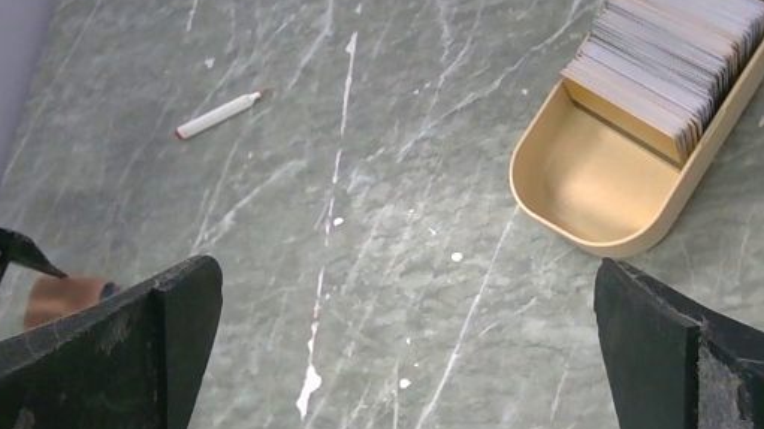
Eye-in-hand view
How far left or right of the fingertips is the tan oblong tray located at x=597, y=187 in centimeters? Just about 11.5 cm right.
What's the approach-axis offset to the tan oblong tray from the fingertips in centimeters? Close to 19.9 cm.
